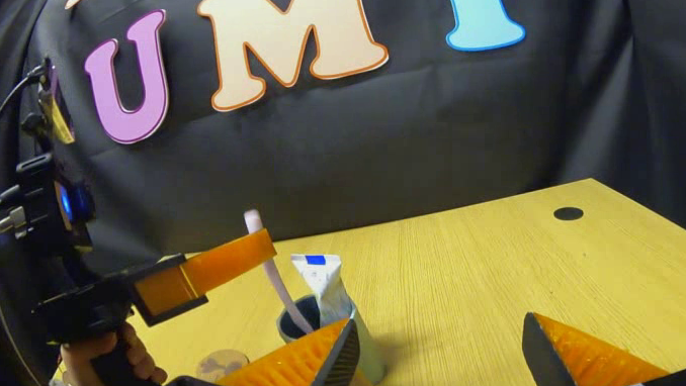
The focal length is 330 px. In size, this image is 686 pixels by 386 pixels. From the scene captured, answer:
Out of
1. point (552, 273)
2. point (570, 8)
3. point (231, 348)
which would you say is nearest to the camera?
point (552, 273)

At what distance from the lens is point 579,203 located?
19.38 inches

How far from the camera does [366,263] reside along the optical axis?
53.0 cm

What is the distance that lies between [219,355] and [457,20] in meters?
0.740

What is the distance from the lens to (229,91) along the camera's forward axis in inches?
23.41

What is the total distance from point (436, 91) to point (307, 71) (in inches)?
9.83

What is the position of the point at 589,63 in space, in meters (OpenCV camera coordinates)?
(0.503, -0.327, 0.495)

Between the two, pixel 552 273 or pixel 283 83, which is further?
pixel 283 83

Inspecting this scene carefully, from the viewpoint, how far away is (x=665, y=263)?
250 millimetres

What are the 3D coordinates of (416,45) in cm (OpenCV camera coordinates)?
(12.1, -31.3, 54.2)

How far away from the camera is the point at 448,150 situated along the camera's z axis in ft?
1.995

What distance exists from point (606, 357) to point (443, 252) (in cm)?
42.7

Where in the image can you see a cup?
[366,356]

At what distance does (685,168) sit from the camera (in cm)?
40.6

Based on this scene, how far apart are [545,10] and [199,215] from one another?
0.911 metres

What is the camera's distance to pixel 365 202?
0.672 meters

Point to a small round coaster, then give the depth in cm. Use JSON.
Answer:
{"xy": [222, 363], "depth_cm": 35.5}

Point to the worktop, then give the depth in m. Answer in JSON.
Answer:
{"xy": [598, 270], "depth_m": 0.307}

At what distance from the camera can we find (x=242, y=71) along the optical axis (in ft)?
1.892
